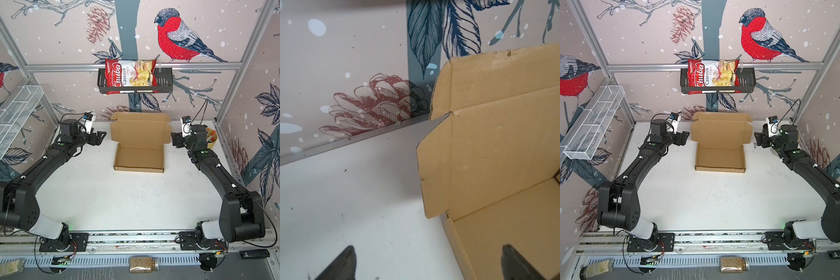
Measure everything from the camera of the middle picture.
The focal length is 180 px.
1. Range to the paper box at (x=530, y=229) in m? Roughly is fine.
0.32 m
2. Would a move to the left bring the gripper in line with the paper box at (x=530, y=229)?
nope
